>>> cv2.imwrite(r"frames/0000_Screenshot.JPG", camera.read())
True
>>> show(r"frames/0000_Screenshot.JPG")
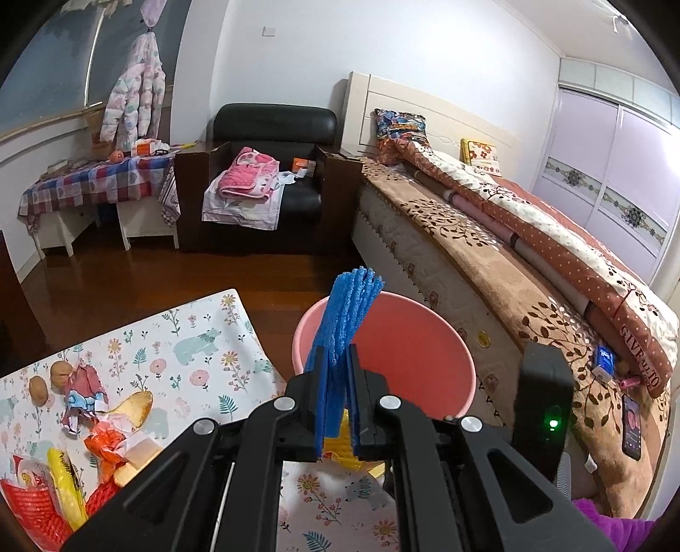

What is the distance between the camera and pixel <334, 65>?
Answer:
1328 mm
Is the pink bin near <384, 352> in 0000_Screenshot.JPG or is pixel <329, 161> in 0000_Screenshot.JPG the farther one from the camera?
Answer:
pixel <329, 161> in 0000_Screenshot.JPG
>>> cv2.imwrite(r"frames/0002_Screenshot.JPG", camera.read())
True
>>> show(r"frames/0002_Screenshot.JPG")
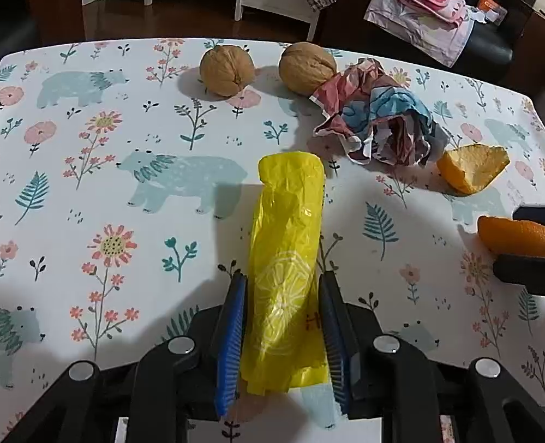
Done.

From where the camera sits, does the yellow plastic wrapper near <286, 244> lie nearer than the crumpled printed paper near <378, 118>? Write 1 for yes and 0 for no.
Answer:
1
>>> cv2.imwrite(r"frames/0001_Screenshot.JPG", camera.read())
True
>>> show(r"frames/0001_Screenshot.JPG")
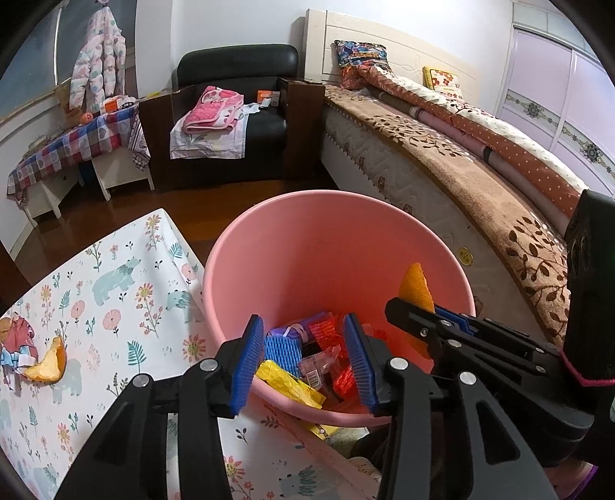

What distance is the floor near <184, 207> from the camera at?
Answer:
1052 mm
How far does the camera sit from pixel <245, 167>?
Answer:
1119 mm
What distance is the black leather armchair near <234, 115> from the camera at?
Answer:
919 mm
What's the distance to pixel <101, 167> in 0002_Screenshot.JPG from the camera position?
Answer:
157 mm
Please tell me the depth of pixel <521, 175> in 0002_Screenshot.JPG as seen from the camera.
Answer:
214 mm
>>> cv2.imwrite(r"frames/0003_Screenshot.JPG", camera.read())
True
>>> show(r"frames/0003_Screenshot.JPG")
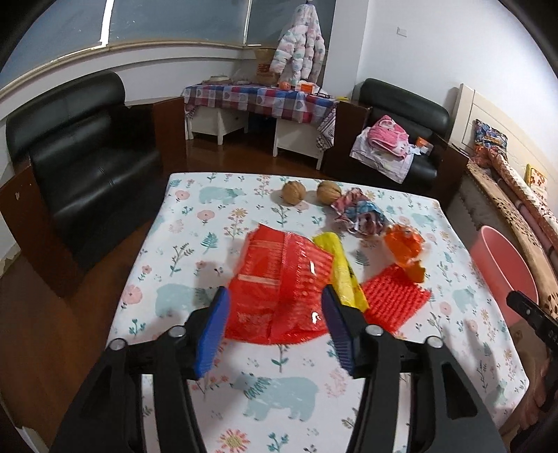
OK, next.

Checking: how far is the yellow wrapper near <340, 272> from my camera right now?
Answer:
192 mm
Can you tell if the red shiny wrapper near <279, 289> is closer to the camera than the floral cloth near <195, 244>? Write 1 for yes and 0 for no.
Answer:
1
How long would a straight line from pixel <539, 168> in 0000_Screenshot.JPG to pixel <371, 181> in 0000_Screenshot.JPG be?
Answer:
2313 mm
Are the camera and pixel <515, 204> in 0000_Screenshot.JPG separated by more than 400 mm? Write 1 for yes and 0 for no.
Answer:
1
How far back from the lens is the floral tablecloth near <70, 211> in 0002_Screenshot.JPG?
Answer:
140 mm
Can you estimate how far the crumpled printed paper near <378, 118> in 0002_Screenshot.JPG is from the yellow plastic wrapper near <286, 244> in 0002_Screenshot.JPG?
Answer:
87 mm
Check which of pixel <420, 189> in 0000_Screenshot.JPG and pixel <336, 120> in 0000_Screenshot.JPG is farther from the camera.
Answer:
pixel <336, 120> in 0000_Screenshot.JPG
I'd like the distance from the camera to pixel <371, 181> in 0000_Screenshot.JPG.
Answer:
1136 mm
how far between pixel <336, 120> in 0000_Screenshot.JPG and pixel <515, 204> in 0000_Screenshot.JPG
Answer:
1310 mm
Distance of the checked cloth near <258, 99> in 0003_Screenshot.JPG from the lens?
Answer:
1281 mm
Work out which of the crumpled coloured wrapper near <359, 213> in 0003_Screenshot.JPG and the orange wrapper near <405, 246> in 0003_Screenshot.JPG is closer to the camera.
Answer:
the orange wrapper
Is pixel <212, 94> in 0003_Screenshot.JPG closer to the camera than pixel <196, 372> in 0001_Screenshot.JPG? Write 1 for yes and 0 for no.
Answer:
0
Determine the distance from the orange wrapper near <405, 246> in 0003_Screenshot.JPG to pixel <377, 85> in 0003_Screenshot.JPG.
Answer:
1787 mm
